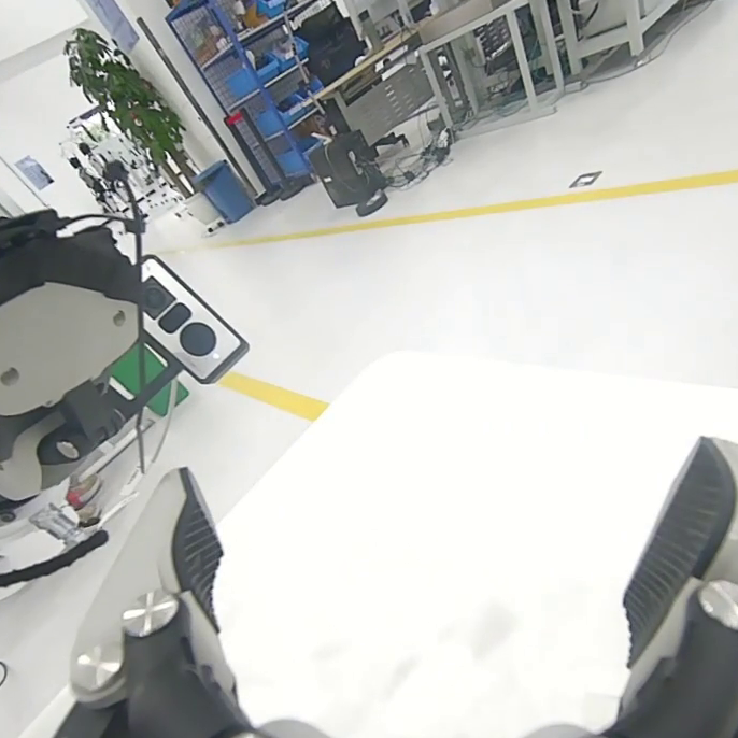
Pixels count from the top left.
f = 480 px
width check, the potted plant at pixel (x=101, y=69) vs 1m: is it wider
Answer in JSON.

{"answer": false}

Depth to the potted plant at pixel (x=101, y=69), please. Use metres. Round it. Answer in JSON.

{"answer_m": 4.07}

